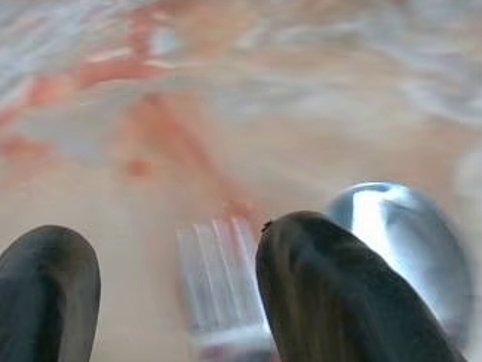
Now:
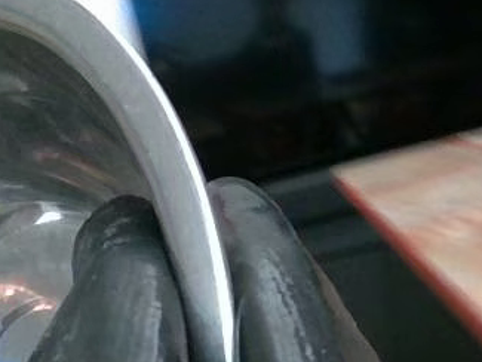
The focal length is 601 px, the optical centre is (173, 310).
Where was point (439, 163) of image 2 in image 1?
out of view
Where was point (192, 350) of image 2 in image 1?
moved
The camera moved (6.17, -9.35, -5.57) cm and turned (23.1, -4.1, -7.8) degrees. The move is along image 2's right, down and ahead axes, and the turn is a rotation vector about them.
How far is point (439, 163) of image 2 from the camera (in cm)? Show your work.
In image 1: out of view, so can't triangulate
Estimated depth: about 78.7 cm
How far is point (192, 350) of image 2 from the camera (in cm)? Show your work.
In image 1: it moved, so can't triangulate
Estimated depth: about 6.3 cm
